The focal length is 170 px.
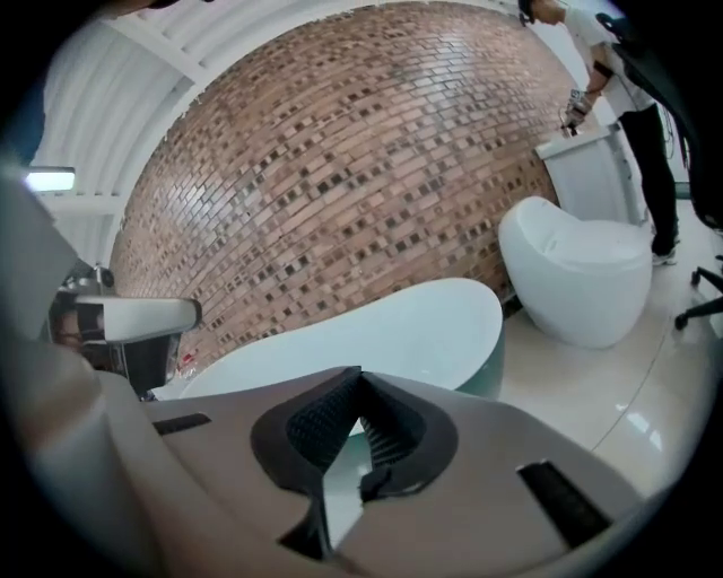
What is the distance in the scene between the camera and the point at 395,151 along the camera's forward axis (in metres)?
0.694

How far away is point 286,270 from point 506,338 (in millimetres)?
1267

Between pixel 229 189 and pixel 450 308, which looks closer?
pixel 450 308

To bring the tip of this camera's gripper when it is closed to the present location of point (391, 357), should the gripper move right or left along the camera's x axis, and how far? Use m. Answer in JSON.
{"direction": "right", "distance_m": 0.159}

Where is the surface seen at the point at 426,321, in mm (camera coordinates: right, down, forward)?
(279, 158, 657)

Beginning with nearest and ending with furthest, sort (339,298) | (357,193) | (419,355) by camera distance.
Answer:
(419,355) → (357,193) → (339,298)

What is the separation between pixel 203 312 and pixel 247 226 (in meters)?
0.734

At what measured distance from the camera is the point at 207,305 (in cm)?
94.3

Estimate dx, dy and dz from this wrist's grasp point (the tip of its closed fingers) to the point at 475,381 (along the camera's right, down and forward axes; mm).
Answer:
(218, 125, 139)

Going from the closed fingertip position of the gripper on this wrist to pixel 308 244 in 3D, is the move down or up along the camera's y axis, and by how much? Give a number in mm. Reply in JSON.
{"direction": "up", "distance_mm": 244}

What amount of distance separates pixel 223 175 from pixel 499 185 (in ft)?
5.125

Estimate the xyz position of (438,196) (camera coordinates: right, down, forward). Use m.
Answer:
(0.397, -0.420, 0.738)

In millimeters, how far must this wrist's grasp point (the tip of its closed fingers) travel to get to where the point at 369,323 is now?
692

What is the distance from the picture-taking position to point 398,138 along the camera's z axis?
674 mm

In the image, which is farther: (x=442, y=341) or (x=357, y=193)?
(x=357, y=193)

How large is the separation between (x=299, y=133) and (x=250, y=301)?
973 mm

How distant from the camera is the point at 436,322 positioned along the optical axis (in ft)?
2.015

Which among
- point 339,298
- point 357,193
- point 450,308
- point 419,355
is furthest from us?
point 339,298

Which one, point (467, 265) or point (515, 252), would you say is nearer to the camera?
point (515, 252)

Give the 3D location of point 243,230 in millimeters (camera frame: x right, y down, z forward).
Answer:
(-630, -285, 814)

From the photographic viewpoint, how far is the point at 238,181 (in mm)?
746

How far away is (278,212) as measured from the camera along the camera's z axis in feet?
2.582

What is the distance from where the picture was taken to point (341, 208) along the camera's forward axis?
0.774 metres

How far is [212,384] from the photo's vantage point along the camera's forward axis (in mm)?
731

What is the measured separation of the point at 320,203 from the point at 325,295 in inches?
18.19

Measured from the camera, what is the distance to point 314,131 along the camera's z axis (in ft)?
2.222

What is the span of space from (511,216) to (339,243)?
2.665ft
